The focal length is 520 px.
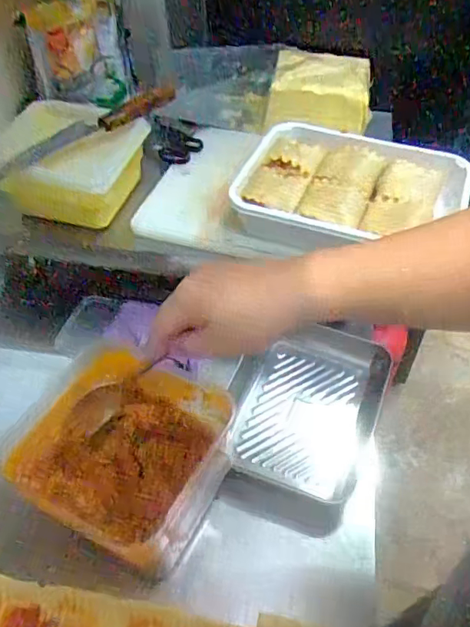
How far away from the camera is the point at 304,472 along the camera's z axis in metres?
0.625

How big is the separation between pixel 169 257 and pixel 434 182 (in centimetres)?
37.1

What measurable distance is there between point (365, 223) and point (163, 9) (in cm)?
75.2

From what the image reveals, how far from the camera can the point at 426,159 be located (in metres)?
0.716

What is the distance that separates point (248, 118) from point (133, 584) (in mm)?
768

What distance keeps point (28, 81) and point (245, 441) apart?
0.617 metres

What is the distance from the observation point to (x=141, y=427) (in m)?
0.520

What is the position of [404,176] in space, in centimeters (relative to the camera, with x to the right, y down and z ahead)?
(22.2, -17.8, 69.0)

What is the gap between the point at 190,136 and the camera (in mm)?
841

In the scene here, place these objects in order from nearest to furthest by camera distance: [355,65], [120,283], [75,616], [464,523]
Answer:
[75,616]
[120,283]
[355,65]
[464,523]

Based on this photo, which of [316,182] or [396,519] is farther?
[396,519]

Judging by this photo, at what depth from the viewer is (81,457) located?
0.507 meters

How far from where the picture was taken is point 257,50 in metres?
0.836

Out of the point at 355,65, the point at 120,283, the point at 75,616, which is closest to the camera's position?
the point at 75,616

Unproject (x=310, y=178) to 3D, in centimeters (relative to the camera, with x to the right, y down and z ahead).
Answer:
(10.0, -17.7, 69.8)

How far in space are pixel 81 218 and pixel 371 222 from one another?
37.5cm

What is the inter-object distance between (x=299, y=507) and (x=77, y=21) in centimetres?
73.1

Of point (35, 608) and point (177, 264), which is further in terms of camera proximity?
point (177, 264)

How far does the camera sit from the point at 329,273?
1.310 feet

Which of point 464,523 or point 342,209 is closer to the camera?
point 342,209

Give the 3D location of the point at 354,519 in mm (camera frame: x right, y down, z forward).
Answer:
(140, 242, 590)

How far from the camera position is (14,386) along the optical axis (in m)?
0.708

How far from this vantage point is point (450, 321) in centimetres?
40.9
